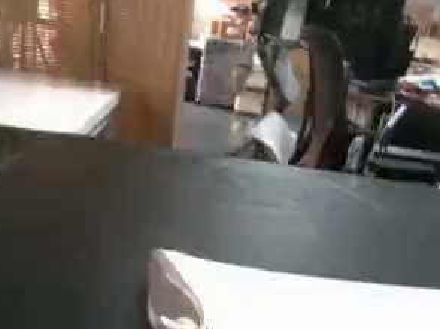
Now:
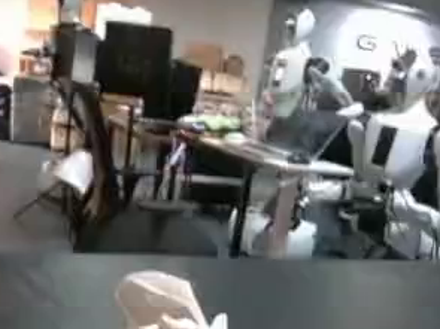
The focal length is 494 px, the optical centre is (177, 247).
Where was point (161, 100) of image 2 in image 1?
[383, 56]
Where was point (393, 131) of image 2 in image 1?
out of view
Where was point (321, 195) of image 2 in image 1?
out of view
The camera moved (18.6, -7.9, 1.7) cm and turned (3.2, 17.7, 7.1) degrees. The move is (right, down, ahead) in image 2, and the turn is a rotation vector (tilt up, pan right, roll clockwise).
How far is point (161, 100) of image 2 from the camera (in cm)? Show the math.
In image 1: (383, 56)
Lens distortion: small
Corrected for the turn = (383, 56) rotated by (-3.2, -17.7, -7.1) degrees = (197, 86)
Disparity in x = 197 - 161 = 36 px
Pixels from centre = 197 - 177 = 20 px
Depth = (focal length * move right - pixels from centre * move ahead) / disparity = (494 * 18.6 - 20 * 1.7) / 36 = (9188.4 - 34) / 36 = 9154.4 / 36 = 254.3 cm
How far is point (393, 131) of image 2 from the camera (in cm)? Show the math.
In image 1: out of view, so can't triangulate
Depth ~ 203.0 cm
